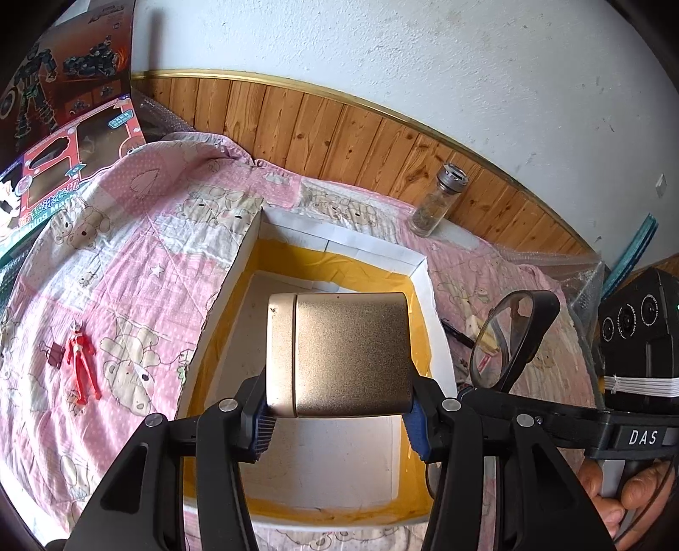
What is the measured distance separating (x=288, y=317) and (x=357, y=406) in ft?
0.129

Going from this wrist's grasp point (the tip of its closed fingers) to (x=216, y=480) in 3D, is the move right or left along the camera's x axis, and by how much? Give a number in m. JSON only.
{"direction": "left", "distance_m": 0.029}

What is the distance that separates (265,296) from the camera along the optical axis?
0.355 m

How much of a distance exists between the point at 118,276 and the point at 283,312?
36.8 centimetres

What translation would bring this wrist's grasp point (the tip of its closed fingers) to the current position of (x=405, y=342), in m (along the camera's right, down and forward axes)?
(0.024, -0.015, -0.042)

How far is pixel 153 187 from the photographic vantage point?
392 millimetres

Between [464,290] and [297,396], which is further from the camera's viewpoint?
[464,290]

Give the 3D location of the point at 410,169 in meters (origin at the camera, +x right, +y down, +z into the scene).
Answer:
(0.174, -0.288, 0.576)

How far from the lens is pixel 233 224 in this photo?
0.426 meters

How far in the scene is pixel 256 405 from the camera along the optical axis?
0.251 ft

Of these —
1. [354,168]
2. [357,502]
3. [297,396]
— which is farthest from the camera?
[354,168]

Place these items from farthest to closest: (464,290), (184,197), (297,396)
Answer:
(464,290), (184,197), (297,396)

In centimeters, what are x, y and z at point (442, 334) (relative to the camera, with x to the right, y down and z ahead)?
(10.9, 5.0, 25.9)

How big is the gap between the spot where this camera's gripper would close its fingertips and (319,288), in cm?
25.7

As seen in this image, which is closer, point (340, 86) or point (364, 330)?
point (364, 330)

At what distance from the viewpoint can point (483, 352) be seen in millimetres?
135

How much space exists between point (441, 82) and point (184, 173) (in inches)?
23.53

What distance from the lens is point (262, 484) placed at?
8.12 inches

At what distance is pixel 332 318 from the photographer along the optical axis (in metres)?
0.091

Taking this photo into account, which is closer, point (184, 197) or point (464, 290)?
point (184, 197)

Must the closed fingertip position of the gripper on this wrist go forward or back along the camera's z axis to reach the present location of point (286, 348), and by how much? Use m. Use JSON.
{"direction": "back", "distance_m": 0.043}

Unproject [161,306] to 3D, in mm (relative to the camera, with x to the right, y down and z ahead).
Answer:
(-238, 26, 291)

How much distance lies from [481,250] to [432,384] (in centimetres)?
71.0

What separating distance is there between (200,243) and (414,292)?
0.340 metres

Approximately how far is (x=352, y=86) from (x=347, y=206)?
0.288m

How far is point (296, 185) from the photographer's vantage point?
22.45 inches

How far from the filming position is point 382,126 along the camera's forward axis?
1.655 ft
